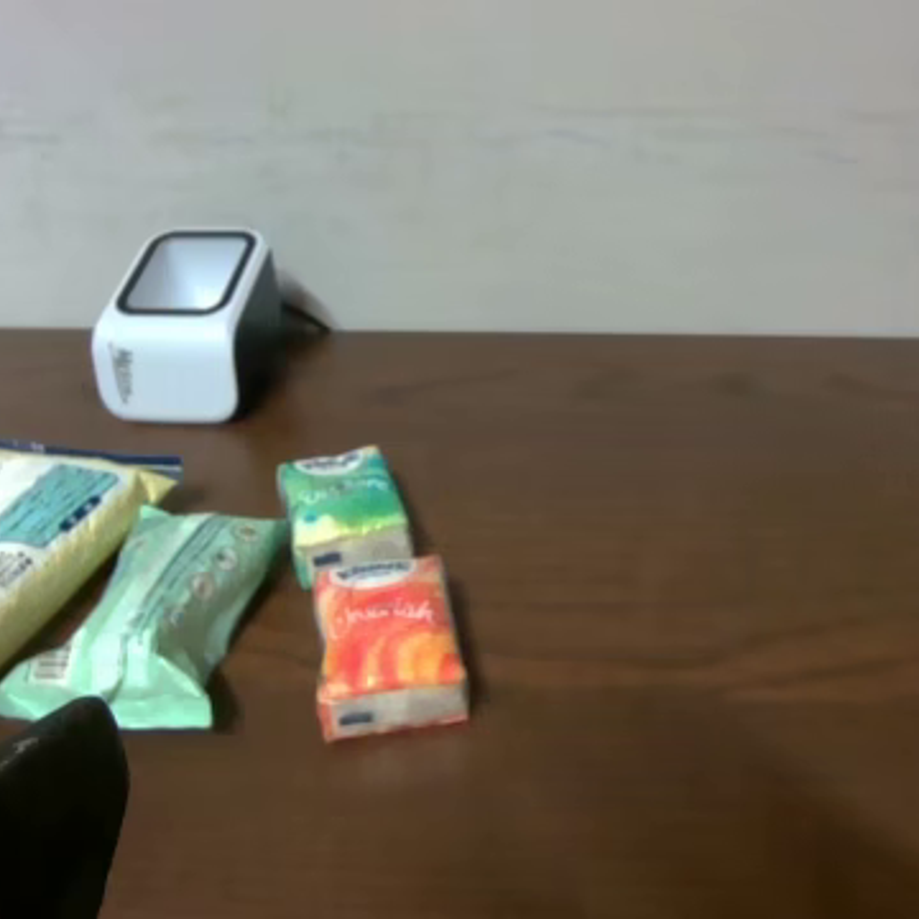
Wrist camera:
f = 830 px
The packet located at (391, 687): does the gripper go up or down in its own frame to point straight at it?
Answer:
Down
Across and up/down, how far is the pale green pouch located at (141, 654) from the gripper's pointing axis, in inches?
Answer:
Left by 5.3 in / down by 4.5 in
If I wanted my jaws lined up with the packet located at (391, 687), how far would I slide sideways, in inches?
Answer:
Left by 1.8 in
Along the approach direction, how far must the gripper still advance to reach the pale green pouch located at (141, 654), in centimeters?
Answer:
16.3 cm
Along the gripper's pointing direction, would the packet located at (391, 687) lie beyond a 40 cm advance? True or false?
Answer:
False
